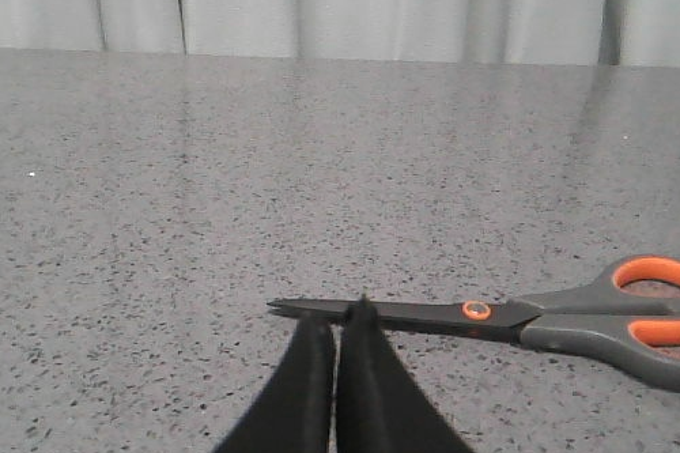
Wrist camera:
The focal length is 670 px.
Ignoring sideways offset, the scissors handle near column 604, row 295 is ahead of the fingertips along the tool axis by one hundred forty-one millimetres.
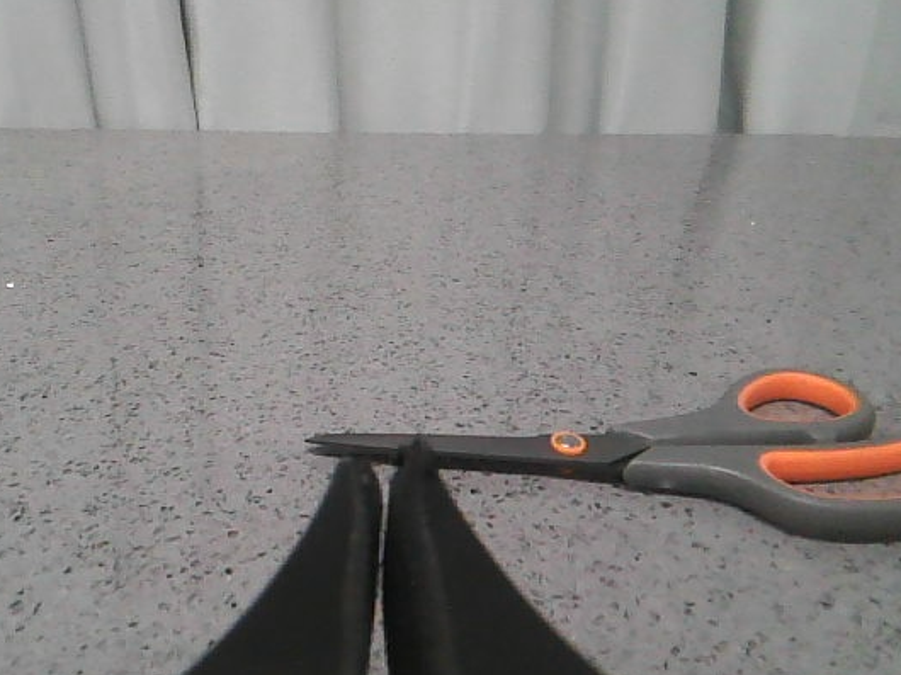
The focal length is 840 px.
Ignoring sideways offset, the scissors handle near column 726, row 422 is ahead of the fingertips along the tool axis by one hundred forty-one millimetres.
